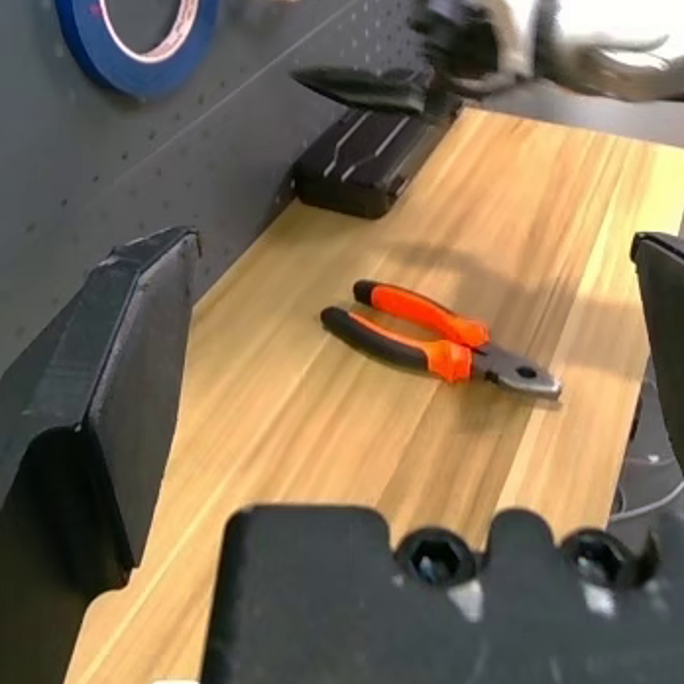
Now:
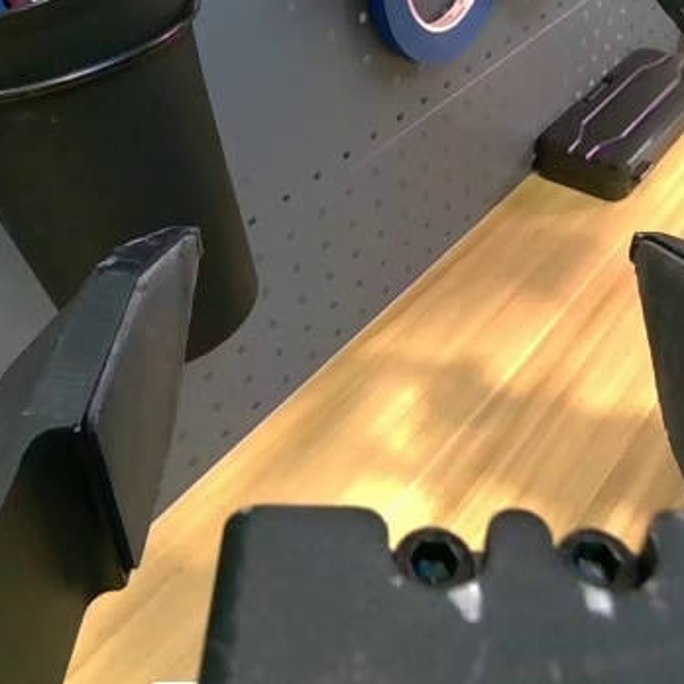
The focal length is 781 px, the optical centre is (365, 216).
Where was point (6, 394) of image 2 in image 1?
on the gripper
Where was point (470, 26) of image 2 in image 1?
[193, 55]
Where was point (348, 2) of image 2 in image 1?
[39, 35]
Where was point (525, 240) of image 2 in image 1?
[288, 270]
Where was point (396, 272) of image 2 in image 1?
hidden
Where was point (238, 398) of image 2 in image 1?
out of view
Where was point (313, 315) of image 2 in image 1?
hidden
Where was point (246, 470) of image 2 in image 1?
out of view
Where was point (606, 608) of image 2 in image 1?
on the gripper
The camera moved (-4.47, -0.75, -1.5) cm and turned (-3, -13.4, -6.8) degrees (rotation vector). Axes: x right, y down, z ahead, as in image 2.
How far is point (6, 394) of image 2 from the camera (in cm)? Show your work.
Match in image 1: it moves with the camera, so can't triangulate
Depth by eye ≈ 8.4 cm
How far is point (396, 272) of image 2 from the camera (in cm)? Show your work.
Match in image 1: hidden, so can't triangulate
Depth by eye ≈ 52.0 cm
